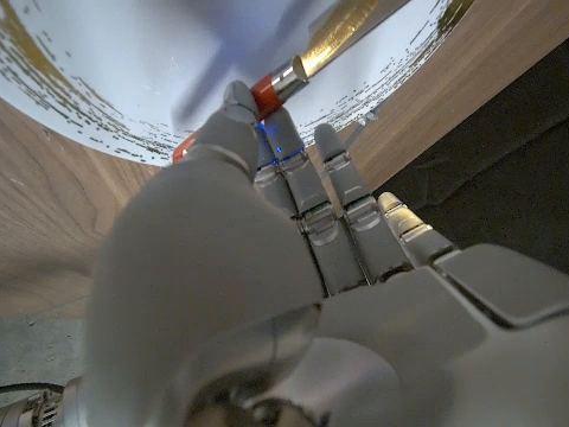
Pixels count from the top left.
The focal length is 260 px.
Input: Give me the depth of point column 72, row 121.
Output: 15.1 cm
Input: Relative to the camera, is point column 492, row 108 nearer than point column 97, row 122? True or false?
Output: False
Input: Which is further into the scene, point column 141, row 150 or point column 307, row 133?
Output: Point column 307, row 133
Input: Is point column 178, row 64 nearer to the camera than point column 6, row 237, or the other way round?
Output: Point column 178, row 64
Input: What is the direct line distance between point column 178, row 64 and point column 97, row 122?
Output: 5.4 cm
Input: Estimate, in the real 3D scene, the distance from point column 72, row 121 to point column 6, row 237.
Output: 17.4 cm
